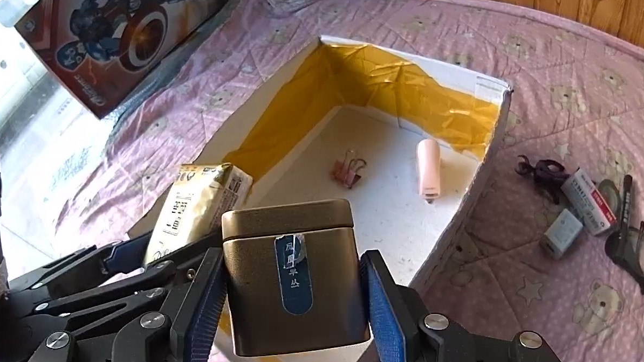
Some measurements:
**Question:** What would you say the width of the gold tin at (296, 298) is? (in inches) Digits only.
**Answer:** 1.7

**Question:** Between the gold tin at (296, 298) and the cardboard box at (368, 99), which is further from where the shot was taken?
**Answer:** cardboard box

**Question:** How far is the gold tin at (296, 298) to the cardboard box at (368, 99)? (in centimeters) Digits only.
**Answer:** 34.0

